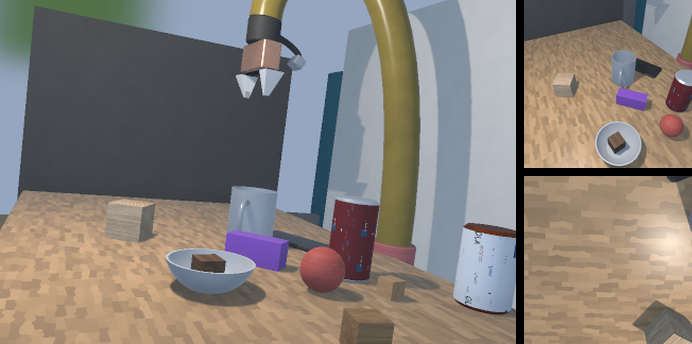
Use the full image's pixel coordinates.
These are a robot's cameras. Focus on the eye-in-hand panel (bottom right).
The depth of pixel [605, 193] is 369 mm.
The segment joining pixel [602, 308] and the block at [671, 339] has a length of 121 mm.
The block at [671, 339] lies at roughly 427 mm from the camera.
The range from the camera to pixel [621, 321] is 483 mm.
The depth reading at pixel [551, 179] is 357 mm.
